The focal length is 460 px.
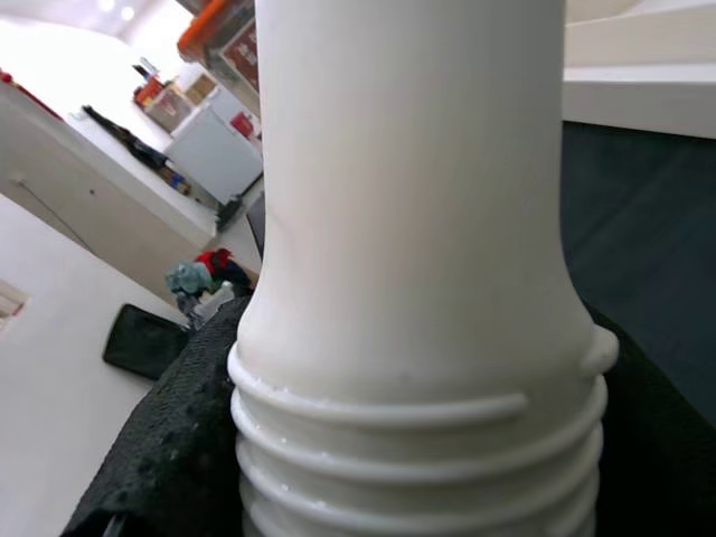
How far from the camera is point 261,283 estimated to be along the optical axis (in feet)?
0.21

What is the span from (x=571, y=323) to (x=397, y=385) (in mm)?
25

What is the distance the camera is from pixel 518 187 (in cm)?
6.2

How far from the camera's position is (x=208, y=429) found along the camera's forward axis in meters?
0.06

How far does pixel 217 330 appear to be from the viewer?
70 mm

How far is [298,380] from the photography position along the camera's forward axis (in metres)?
0.06

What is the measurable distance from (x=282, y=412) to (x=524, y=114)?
0.05 metres

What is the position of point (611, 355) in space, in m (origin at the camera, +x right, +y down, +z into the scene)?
(0.034, 0.012, 0.061)

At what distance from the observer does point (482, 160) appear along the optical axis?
60 millimetres

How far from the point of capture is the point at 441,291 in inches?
2.25

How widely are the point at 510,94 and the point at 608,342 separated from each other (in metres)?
0.04

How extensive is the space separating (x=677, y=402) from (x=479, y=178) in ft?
0.13

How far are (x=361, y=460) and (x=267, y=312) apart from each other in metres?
0.02

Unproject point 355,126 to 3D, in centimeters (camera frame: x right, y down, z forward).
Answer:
(-0.1, -1.8, 5.8)

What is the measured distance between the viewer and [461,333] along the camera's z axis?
0.186 ft

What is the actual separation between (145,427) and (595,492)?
60mm

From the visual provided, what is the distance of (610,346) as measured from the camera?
62 millimetres

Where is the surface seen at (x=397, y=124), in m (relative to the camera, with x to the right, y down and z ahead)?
(0.005, -0.018, 0.058)
